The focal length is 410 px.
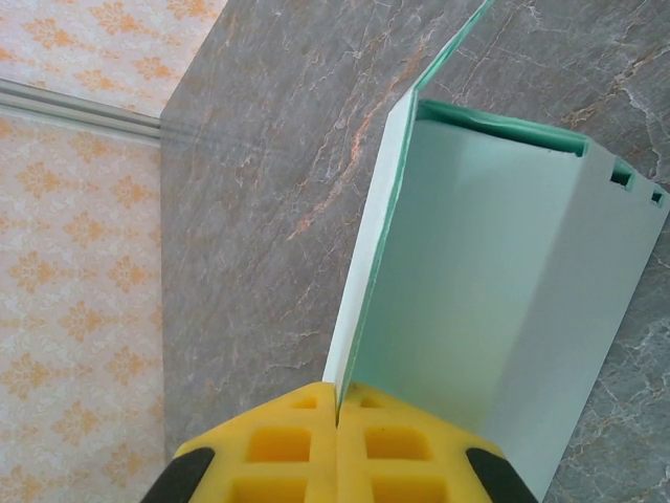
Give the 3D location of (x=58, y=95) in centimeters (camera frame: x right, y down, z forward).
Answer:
(-43.7, -23.7, 63.0)

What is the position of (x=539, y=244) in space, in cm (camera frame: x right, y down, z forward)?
(4.9, -0.1, 10.1)

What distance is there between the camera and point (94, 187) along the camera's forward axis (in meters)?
0.660

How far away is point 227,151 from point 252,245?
127 millimetres

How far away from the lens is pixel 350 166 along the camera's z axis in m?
0.283

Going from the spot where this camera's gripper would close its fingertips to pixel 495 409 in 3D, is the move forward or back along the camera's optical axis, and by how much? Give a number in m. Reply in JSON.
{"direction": "forward", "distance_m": 0.018}

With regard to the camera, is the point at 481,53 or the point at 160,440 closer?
the point at 481,53

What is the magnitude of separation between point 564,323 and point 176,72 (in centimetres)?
64.0

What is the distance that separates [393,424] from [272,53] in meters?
0.381

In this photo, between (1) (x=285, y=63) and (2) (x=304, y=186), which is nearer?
(2) (x=304, y=186)

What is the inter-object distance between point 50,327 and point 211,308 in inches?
11.81

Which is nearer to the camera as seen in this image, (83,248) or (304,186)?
(304,186)

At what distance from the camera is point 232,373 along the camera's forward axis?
40.5 centimetres

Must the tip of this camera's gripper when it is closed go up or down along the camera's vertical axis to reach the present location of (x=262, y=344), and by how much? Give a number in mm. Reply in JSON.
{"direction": "down", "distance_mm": 50}

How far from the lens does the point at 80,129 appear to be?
2.179ft

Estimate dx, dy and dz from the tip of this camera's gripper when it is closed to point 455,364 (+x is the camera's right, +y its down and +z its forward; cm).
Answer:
(3.0, -0.5, 1.3)

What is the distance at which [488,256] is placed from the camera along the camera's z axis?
10.0cm

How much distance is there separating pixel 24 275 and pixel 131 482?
0.337 meters

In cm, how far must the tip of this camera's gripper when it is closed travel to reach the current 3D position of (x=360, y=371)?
1.3

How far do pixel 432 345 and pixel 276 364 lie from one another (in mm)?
260

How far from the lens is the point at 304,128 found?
1.083ft

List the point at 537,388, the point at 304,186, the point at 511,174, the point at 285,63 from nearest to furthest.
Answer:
the point at 511,174, the point at 537,388, the point at 304,186, the point at 285,63

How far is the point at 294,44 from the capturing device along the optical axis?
0.350 metres

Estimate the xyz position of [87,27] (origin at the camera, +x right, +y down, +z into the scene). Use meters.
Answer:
(-0.320, -0.279, 0.514)

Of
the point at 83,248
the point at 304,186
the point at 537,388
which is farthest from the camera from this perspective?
the point at 83,248

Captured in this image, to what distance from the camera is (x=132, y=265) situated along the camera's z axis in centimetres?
66.6

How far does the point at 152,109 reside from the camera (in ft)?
2.262
